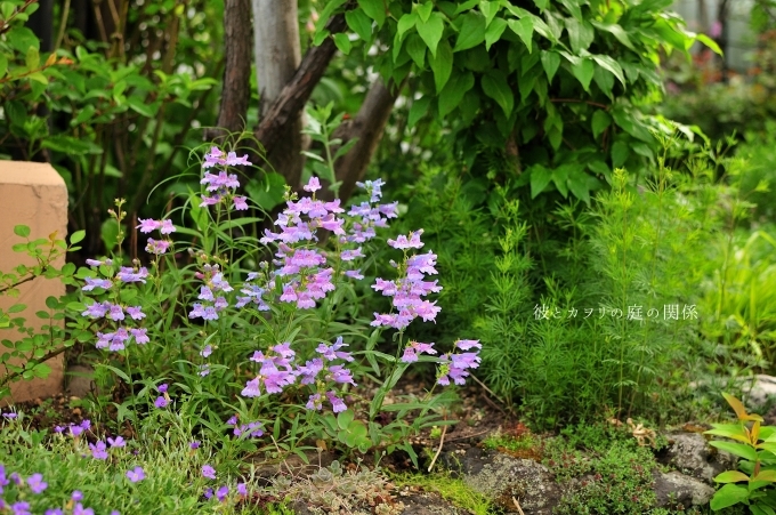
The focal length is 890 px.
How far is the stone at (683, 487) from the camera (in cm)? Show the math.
Edges: (652, 487), (714, 491)
Real span ≈ 18.8 cm
Span in pixels = √((714 − 652)² + (491 − 487)²) = 62 px
Depth = focal length × real span / span in pixels = 890 × 18.8 / 62 = 269.9 cm
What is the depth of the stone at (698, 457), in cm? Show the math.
Edges: (666, 435), (727, 469)
Real span ≈ 22.2 cm
Span in pixels = √((727 − 666)² + (469 − 435)²) = 70 px
Depth = focal length × real span / span in pixels = 890 × 22.2 / 70 = 282.3 cm
